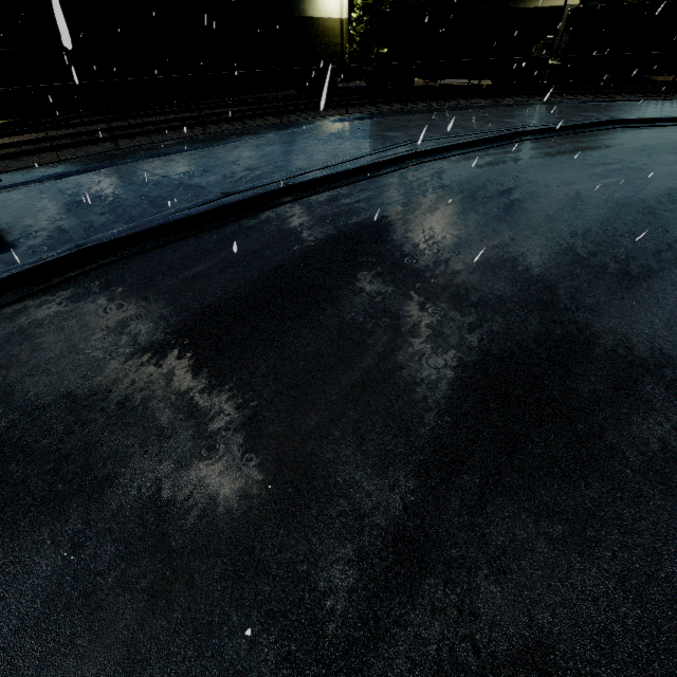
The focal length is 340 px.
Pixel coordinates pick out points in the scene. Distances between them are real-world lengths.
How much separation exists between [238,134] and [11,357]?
45.9ft

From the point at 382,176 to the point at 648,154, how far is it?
30.1 feet

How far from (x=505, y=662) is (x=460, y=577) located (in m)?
0.48

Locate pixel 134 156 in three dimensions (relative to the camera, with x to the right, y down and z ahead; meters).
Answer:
(-7.42, -6.65, 12.33)

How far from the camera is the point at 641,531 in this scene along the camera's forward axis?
2697 mm

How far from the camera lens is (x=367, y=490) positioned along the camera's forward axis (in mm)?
2998

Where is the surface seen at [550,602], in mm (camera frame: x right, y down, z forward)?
(1486, 1849, 2371)

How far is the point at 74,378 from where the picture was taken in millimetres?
4113

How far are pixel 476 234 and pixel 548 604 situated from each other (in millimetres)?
6191

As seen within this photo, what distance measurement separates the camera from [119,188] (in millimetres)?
8898

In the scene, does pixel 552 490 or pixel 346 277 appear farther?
pixel 346 277

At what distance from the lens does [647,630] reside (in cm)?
225

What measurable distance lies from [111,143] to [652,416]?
58.2ft

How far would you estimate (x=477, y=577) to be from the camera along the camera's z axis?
8.18 ft

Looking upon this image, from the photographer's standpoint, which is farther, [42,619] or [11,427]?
[11,427]

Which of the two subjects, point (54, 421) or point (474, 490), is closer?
point (474, 490)

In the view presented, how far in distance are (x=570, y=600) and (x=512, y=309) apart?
355 centimetres

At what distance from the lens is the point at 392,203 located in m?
8.34

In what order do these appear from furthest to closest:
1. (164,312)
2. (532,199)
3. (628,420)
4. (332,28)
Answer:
(332,28) > (532,199) > (164,312) > (628,420)

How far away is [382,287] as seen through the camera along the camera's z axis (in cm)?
549

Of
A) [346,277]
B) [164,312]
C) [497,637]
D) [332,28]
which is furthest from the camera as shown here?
[332,28]

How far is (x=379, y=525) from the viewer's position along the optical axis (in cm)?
278

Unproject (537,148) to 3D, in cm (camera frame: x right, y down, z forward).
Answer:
(721, -687, 1224)
